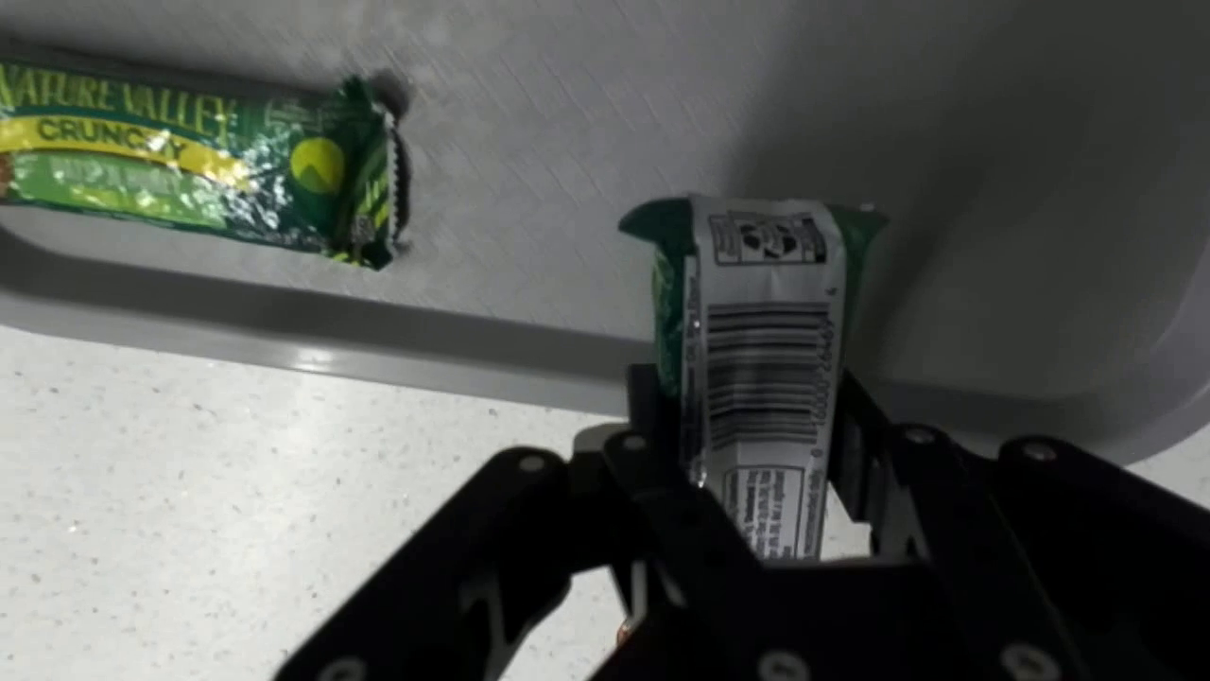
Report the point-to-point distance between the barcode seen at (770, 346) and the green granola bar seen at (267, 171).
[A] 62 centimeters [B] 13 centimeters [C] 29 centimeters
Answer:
[B] 13 centimeters
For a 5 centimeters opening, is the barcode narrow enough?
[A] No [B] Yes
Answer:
[B] Yes
